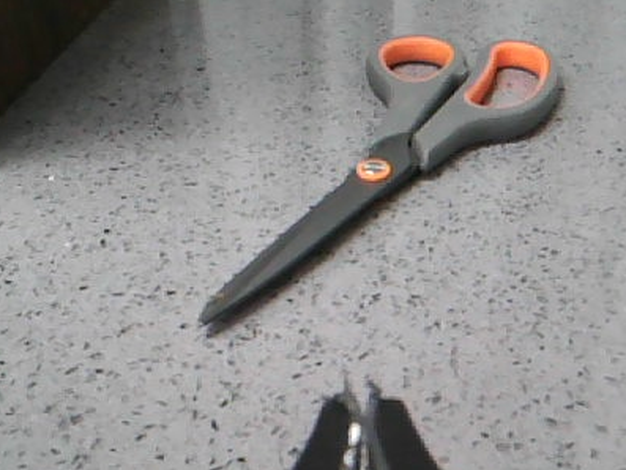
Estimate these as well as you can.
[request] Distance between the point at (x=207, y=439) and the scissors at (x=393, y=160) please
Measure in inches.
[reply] 4.6 inches
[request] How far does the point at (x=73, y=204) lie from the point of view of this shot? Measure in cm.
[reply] 24.6 centimeters
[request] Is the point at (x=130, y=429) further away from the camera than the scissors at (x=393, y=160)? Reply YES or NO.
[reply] NO
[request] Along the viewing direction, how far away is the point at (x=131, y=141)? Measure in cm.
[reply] 27.9 centimeters
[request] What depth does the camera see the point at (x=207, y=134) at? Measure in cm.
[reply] 28.4 centimeters
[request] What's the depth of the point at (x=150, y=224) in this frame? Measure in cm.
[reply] 23.8 centimeters
